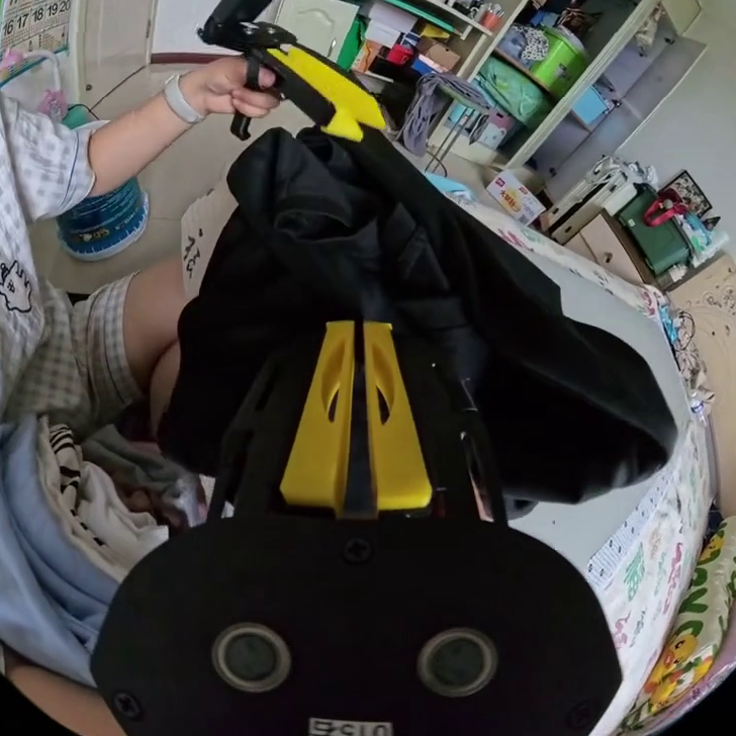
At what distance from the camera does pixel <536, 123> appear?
Around 141.8cm.
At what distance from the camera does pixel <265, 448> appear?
Around 7.0cm.
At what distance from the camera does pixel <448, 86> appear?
Around 93.1cm.
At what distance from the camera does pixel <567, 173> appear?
Around 175.5cm.
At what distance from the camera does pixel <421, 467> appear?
Around 6.8cm.
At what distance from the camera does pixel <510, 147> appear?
Around 170.3cm.
